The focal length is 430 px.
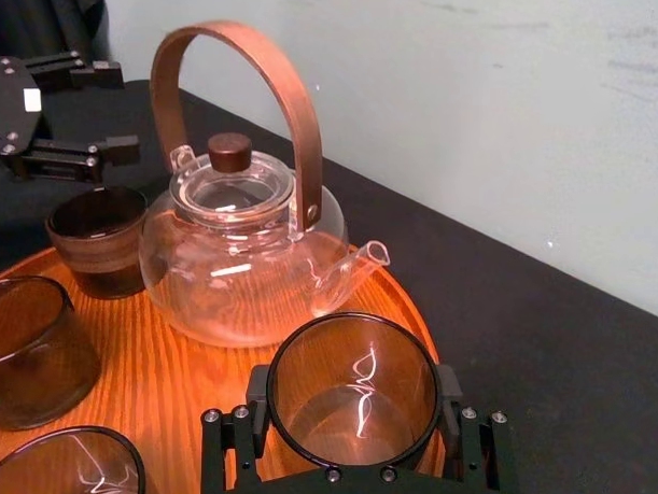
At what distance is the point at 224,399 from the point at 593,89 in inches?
12.91

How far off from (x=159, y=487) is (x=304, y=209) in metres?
0.164

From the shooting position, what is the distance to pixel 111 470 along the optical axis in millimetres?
193

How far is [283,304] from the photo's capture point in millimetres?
263

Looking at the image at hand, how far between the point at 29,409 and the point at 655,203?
423mm

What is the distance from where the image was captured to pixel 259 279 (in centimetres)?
25.5

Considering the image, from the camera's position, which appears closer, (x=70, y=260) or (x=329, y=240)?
(x=329, y=240)

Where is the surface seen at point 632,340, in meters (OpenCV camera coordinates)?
(0.220, 0.068, 0.299)

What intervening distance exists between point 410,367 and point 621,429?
16.2cm

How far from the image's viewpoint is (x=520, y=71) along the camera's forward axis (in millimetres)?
327

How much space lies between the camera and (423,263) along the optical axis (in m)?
0.368

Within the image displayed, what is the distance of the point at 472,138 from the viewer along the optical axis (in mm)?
381

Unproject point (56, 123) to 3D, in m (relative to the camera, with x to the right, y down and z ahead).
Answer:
(-0.384, -0.175, 0.603)

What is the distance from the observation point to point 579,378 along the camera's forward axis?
0.897 ft

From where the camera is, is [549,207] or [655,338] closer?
[655,338]

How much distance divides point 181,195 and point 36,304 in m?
0.113

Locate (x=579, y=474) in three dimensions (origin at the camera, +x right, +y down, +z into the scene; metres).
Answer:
(0.136, 0.124, 0.224)

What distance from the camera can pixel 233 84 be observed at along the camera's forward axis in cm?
62.0

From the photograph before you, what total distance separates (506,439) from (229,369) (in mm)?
182

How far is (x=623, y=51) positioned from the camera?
0.277m

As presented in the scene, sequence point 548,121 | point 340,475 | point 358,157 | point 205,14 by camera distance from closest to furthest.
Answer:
1. point 340,475
2. point 548,121
3. point 358,157
4. point 205,14

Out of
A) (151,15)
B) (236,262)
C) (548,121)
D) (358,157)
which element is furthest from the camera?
(151,15)

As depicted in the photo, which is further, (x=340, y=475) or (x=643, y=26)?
(x=643, y=26)
